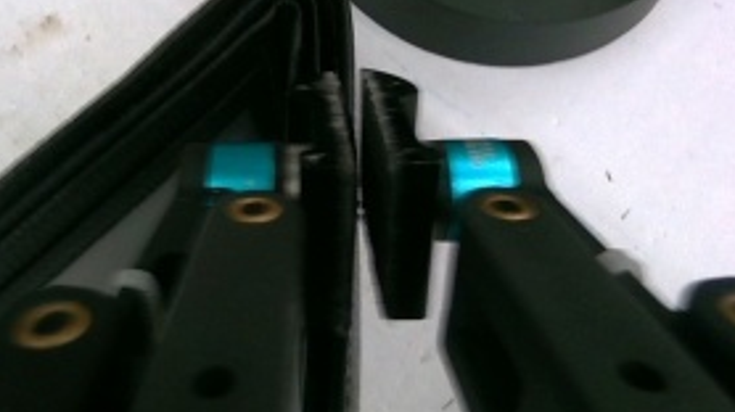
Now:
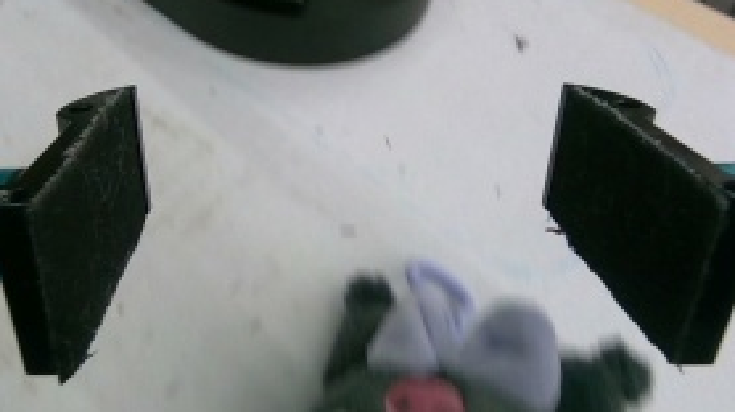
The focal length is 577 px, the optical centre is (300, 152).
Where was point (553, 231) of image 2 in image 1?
out of view
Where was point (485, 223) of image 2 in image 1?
hidden
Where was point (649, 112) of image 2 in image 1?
on the gripper
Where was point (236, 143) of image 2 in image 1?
hidden
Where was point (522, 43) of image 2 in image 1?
out of view
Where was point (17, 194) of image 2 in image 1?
on the gripper
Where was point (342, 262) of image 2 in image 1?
hidden
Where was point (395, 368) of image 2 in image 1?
out of view
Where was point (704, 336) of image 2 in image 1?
on the gripper
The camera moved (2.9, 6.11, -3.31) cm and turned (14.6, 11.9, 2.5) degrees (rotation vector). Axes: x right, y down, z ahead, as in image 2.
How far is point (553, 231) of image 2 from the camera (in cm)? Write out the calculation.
In image 1: out of view, so can't triangulate
Depth ≈ 22.6 cm
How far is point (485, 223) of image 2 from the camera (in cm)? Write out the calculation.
In image 1: hidden, so can't triangulate
Depth ≈ 22.5 cm
